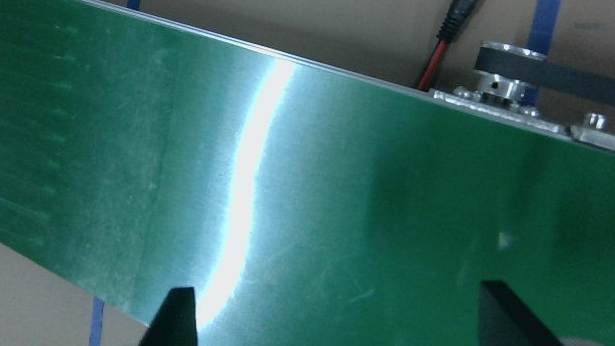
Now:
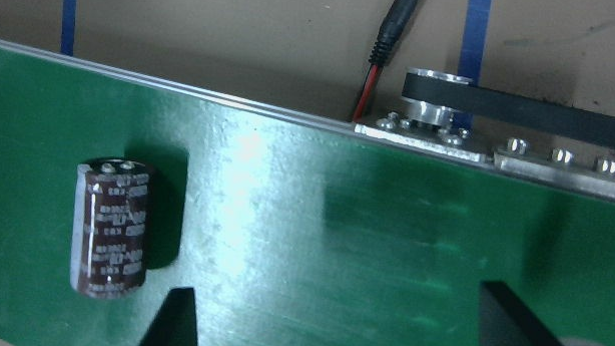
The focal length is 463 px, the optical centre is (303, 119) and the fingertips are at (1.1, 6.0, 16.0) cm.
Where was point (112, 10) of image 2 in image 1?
out of view
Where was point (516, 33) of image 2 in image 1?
[588, 17]
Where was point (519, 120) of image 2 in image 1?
[596, 97]
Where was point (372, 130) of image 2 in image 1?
[451, 98]
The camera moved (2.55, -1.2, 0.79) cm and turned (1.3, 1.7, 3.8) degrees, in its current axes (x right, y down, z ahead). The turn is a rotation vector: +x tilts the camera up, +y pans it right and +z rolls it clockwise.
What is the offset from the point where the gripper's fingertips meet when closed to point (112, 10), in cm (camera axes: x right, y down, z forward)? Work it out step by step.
Same point in image 1: out of view, so can't triangulate
Estimated depth ≈ 28.6 cm
Right of the camera = (x - centre x) × depth / focal length = (112 - 303) × 28.6 / 463 = -11.8 cm
Down from the camera = (y - centre y) × depth / focal length = (10 - 119) × 28.6 / 463 = -6.7 cm
Offset = (right, down, depth) - fingertips = (-11.8, -6.7, 28.6) - (1.1, 6.0, 16.0) = (-12.9, -12.7, 12.6) cm
Would closing now pinch that exact spot? no
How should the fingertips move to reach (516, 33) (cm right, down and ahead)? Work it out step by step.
Same point in image 1: (588, 17)
Lens distortion: small
Corrected for the turn = (588, 17) rotated by (-1.3, -1.7, -3.8) degrees = (561, 12)
Parallax in x = 561 - 516 = 45 px
Pixels from centre = 561 - 303 = 258 px
Depth = (focal length × move right - pixels from centre × move ahead) / parallax = (463 × 2.55 - 258 × 0.79) / 45 = (1180.65 - 203.82) / 45 = 976.83 / 45 = 21.7 cm
Right of the camera = (x - centre x) × depth / focal length = (516 - 303) × 21.7 / 463 = 10.0 cm
Down from the camera = (y - centre y) × depth / focal length = (33 - 119) × 21.7 / 463 = -4.0 cm
Offset = (right, down, depth) - fingertips = (10.0, -4.0, 21.7) - (1.1, 6.0, 16.0) = (8.9, -10.0, 5.7) cm
Would closing now pinch that exact spot? no
